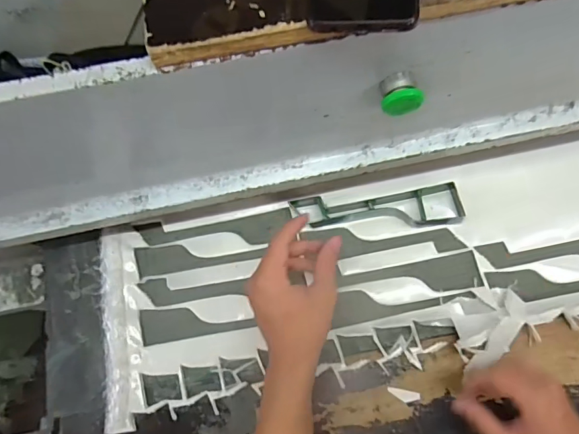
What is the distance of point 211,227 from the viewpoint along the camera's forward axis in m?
0.63

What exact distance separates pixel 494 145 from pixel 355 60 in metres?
0.22

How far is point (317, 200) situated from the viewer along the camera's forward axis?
573mm

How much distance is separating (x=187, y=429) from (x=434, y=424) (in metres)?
0.31

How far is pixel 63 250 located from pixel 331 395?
0.40 m

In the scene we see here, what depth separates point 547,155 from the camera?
0.55 m

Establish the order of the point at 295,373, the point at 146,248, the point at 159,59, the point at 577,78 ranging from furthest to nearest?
the point at 146,248 → the point at 577,78 → the point at 295,373 → the point at 159,59

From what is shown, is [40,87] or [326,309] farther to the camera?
[326,309]

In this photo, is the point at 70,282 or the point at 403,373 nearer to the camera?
the point at 403,373

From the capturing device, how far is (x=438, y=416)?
50.5 cm

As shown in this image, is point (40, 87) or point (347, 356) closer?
point (40, 87)

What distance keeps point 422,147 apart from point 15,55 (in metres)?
0.44

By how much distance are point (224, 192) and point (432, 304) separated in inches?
11.32

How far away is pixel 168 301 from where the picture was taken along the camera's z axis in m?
0.60

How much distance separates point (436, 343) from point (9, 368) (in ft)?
4.28

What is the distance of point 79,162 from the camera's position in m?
0.59

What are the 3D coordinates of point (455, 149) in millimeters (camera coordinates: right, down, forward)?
(197, -79, 501)

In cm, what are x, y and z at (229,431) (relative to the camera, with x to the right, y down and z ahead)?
(-7.1, 27.2, 57.7)

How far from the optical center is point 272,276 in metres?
0.42

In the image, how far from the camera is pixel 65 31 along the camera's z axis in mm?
511

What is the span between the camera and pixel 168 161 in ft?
2.09

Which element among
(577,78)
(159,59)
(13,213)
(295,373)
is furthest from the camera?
(13,213)

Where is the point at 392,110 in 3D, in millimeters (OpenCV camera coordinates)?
(93, -95, 391)
